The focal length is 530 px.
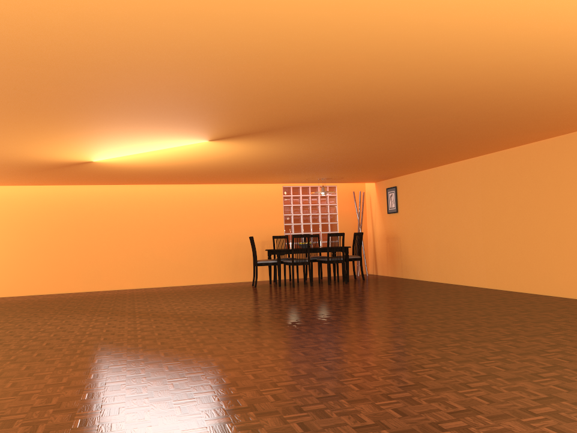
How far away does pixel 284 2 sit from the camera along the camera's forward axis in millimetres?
2198

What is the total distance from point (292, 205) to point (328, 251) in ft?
6.06

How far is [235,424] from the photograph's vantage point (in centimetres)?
215

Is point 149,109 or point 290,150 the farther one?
point 290,150

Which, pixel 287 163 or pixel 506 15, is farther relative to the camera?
pixel 287 163

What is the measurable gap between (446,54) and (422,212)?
5584mm

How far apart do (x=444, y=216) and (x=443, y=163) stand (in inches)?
30.8

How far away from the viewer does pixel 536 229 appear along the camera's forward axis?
19.6 ft

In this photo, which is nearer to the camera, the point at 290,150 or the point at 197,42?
the point at 197,42

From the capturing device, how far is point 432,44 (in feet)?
9.02

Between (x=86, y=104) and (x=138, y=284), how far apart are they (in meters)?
5.81

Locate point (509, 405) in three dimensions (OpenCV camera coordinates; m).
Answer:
(0.93, 0.80, 2.24)

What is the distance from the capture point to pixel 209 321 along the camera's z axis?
4.96 metres

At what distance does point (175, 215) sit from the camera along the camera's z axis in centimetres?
925

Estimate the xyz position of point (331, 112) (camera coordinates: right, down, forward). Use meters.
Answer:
(0.33, -0.82, 4.17)

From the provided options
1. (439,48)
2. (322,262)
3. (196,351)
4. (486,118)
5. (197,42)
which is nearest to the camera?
(197,42)

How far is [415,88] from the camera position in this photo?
141 inches

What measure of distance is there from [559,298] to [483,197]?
5.64ft

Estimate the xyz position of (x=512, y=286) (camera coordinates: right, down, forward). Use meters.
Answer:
(2.70, 0.84, 6.38)

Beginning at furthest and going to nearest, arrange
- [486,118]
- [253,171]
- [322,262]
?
[322,262] → [253,171] → [486,118]

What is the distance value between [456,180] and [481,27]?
5097 millimetres

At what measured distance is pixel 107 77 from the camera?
10.1 feet

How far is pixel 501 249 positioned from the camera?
6553 millimetres
